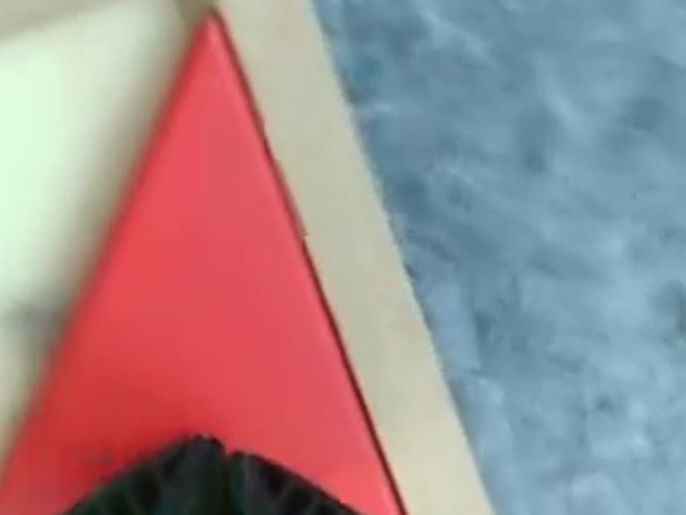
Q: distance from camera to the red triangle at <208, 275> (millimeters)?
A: 117 mm.
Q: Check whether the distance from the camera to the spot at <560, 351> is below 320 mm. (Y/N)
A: Y.
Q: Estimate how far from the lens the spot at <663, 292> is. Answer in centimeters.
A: 13.8 cm.
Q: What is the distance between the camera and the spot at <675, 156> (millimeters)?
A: 135 mm.
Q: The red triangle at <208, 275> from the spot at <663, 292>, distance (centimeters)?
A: 5.9 cm.
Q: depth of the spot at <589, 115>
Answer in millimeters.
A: 132 mm.
